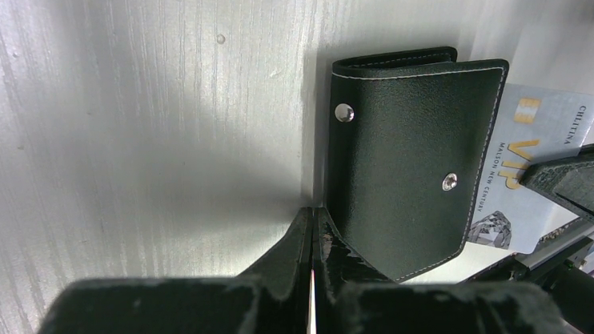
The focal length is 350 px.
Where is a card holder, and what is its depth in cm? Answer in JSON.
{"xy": [415, 101], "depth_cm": 12.8}
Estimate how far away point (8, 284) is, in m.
0.096
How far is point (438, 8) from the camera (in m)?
0.143
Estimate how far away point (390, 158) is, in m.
0.135
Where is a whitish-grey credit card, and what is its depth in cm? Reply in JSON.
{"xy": [546, 117], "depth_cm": 15.7}
